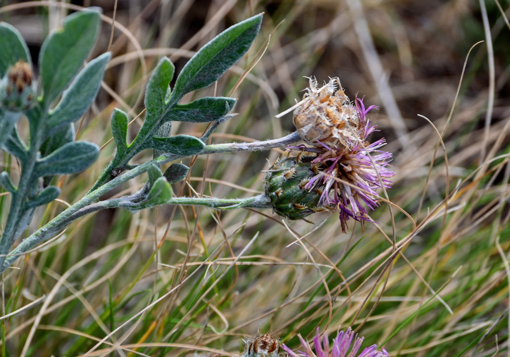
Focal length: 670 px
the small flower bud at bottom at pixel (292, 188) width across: 1.4 cm
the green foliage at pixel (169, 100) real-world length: 5.7 cm
